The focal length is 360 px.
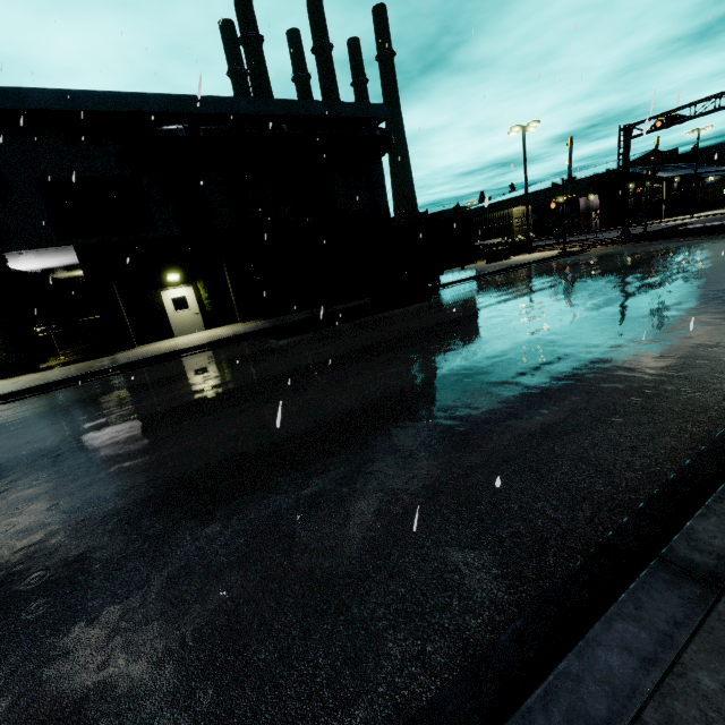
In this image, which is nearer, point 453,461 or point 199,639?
point 199,639

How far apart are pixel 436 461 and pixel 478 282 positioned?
18.3m

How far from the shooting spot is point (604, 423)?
4.58m

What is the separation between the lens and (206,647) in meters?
2.66

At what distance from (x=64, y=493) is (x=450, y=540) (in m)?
5.57

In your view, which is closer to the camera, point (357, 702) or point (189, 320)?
point (357, 702)

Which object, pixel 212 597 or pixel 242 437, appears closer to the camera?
pixel 212 597

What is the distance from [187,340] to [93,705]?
1625 centimetres

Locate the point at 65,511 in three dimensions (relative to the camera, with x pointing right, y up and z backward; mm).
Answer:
(-3951, -1979, -4816)

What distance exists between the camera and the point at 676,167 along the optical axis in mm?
56656

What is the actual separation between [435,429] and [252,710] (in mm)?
3612

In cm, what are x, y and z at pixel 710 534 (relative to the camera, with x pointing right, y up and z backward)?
(240, -118, -249)

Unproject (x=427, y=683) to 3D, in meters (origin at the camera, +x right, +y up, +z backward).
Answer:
(0.39, -1.94, -2.19)

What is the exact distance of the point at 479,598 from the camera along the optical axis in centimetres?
265

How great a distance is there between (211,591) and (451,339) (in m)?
8.08

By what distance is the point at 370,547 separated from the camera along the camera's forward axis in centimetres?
329

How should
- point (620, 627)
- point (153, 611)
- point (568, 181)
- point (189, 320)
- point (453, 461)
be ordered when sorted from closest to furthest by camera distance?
point (620, 627), point (153, 611), point (453, 461), point (189, 320), point (568, 181)

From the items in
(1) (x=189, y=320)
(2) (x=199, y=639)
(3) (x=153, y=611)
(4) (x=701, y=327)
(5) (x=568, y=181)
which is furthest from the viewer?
(5) (x=568, y=181)

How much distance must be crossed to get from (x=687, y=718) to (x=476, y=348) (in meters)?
7.33

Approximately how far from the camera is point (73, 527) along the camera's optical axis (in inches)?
175

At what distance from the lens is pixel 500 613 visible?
2.52 metres

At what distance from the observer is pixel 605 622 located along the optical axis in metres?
2.07

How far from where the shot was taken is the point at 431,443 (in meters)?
4.84
